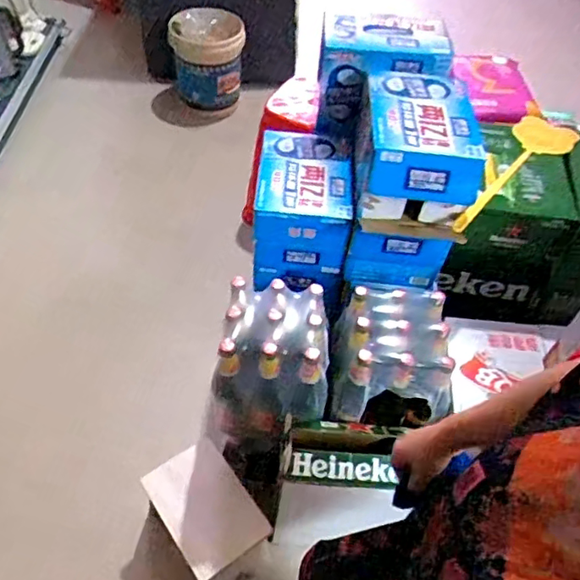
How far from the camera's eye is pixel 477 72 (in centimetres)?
212.9

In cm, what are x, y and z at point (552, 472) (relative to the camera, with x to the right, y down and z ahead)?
(12.4, 8.6, 26.9)

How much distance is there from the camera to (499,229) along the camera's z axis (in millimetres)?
1174

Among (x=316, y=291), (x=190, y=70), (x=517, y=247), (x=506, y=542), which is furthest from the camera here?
(x=190, y=70)

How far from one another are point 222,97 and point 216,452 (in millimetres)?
1737

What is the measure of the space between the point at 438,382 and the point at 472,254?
349 millimetres

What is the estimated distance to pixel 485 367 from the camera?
45.42 inches

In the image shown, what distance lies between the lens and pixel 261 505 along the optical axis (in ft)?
3.947

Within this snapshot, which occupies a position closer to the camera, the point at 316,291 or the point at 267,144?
the point at 316,291

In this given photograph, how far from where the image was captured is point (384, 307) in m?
1.052

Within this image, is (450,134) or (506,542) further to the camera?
(450,134)

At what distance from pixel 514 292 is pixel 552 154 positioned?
0.318 metres

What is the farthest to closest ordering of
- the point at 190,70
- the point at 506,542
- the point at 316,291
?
the point at 190,70 → the point at 316,291 → the point at 506,542

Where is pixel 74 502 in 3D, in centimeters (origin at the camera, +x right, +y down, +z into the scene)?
(-56.0, 55.3, 148.2)

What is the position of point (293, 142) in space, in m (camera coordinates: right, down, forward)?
(0.008, -0.342, 1.330)

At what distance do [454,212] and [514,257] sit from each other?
0.761ft

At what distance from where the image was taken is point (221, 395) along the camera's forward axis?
106.7 cm

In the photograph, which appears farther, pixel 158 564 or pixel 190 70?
pixel 190 70

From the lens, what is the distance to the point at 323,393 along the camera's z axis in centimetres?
109.0

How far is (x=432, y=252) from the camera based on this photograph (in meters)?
1.164

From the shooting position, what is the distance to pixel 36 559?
1287 mm

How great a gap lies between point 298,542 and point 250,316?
51.5 cm

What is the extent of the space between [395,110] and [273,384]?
0.579 m
